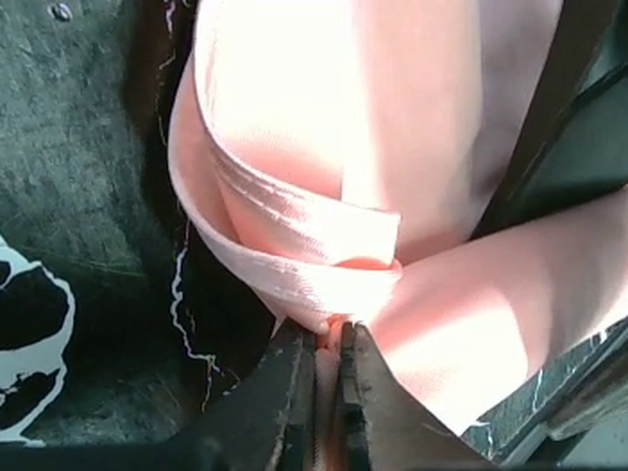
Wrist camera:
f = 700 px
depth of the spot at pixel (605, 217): 7.6in
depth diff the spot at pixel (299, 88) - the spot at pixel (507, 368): -0.9in
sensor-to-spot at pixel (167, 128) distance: 5.0in
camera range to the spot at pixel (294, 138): 5.8in
